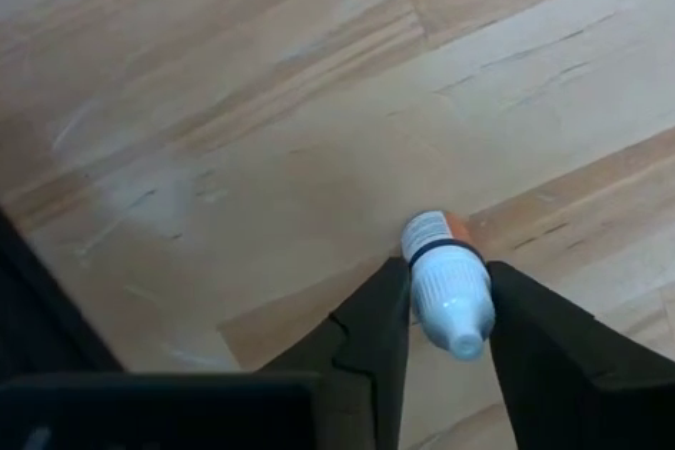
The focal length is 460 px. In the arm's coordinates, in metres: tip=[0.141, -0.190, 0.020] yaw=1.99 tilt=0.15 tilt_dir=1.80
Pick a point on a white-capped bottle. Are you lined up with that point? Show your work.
White-capped bottle: pixel (452, 299)
Where the gripper would land: (447, 278)
Offset right in the image: about -0.003 m
Offset up in the image: about 0.007 m (as if seen from straight overhead; perspective puts the point's pixel below the landing spot)
Image right, in the arm's axes = (cos(yaw), sin(yaw)) = (cos(1.99), sin(1.99)) = (-0.407, 0.913)
Image up, in the arm's axes = (-sin(yaw), cos(yaw)) = (-0.913, -0.407)
Move = offset right * image right + offset up * image up = -0.003 * (-0.407, 0.913) + 0.007 * (-0.913, -0.407) = (-0.005, -0.006) m
Goal = tip + move = (0.141, -0.190) + (-0.005, -0.006) = (0.136, -0.196) m
Distance to move = sqrt((-0.005)^2 + (-0.006)^2) = 0.008 m
Lined up (within 0.02 m)? 0.008 < 0.02, so yes
